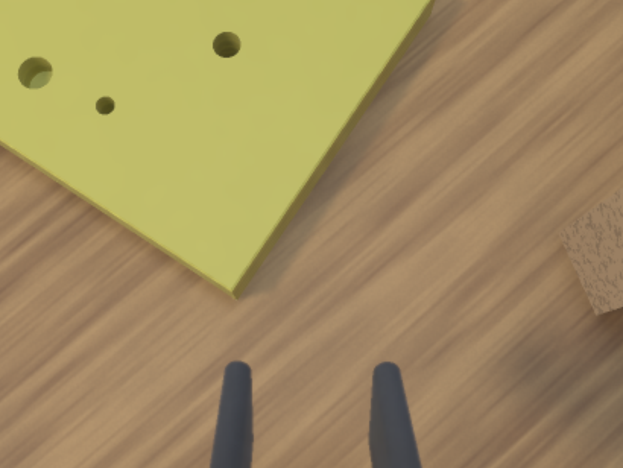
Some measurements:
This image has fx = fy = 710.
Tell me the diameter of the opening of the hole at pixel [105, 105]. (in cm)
0.5 centimeters

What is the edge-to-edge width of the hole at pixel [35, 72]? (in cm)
0.9 centimeters

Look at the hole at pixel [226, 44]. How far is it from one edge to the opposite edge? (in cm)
0.7 centimeters

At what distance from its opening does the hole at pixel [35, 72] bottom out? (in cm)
0.8 centimeters

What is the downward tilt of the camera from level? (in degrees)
76°

